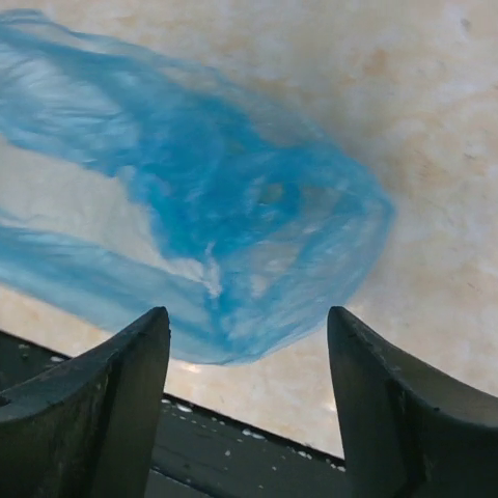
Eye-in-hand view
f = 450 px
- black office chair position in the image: not in frame
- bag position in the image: (233, 208)
